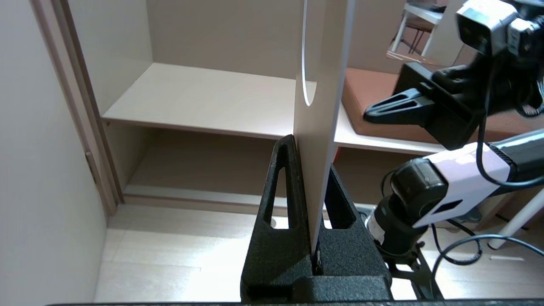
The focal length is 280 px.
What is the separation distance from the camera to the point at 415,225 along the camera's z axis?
0.418 m

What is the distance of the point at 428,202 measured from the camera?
1.254 ft

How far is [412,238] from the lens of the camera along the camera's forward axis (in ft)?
1.432

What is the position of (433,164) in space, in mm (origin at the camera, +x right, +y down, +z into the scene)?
(230, 14, 391)

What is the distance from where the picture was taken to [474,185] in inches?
14.85

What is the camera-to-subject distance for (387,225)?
43.6 centimetres

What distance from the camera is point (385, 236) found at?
0.446 metres

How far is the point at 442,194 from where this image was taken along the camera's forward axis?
37.6cm

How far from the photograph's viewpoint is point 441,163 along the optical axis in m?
0.389

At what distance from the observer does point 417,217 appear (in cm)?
40.4
